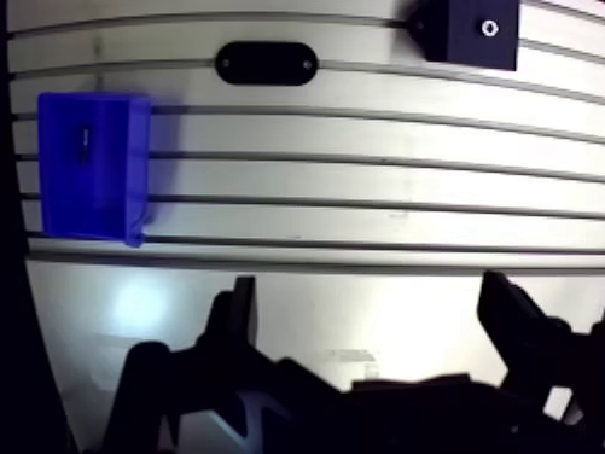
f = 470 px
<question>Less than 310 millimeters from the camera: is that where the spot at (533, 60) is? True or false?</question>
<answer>False</answer>
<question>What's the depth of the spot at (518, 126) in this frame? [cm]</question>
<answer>49.0 centimeters</answer>
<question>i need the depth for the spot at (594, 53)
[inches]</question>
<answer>17.7 inches</answer>
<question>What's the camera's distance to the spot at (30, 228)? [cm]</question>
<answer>51.4 centimeters</answer>
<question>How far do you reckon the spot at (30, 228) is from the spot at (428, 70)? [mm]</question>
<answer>510 millimeters</answer>
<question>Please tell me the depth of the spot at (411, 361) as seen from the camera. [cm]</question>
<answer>58.5 centimeters</answer>
